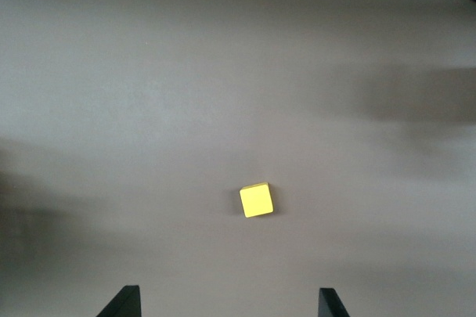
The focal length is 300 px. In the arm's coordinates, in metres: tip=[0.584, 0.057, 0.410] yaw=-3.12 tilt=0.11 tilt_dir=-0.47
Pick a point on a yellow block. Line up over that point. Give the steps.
Yellow block: at (256, 197)
Where the gripper would land: (264, 205)
Gap right in the picture ≈ -0.014 m
Gap up in the picture ≈ 0.014 m
Picture right, in the arm's axes = (cos(yaw), sin(yaw)) = (cos(-3.12), sin(-3.12)) = (-1.000, -0.022)
Picture up, in the arm's axes = (-sin(yaw), cos(yaw)) = (0.022, -1.000)
Move = gap right × picture right + gap up × picture up = -0.014 × (-1.000, -0.022) + 0.014 × (0.022, -1.000) = (0.014, -0.014) m
New position = tip + move = (0.584, 0.057) + (0.014, -0.014) = (0.598, 0.043) m
Distance to move = √(0.014² + (-0.014)²) = 0.01980 m
Lined up before moving (within 0.02 m)? 0.01980 < 0.02, so yes
